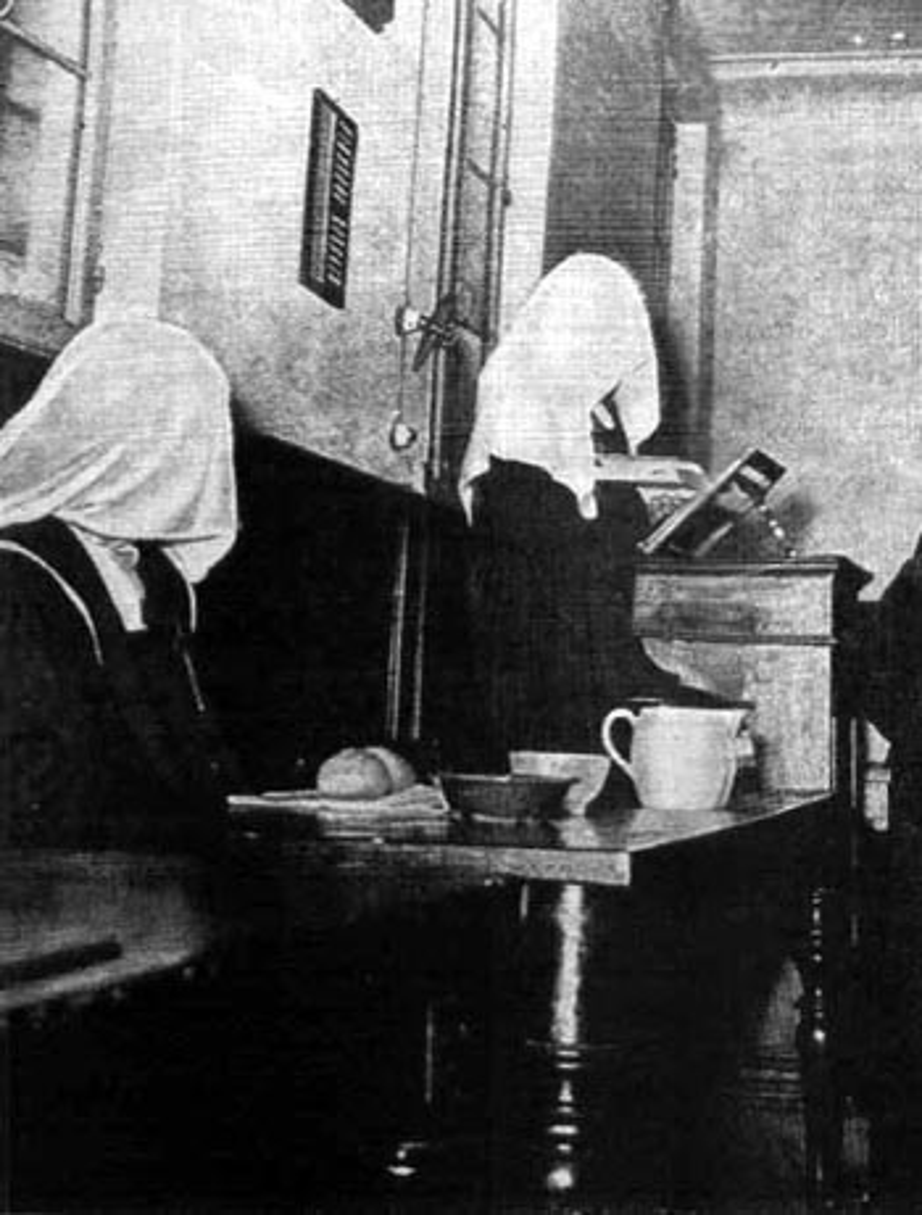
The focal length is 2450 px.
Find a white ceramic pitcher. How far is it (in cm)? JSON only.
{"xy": [678, 755], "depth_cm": 341.3}
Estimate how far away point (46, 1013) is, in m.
1.99
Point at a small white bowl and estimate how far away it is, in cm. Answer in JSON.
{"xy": [567, 768], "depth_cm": 325.0}
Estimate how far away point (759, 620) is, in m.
5.08
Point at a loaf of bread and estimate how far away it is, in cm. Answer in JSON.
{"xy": [364, 773], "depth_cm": 325.2}
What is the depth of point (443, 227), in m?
4.96
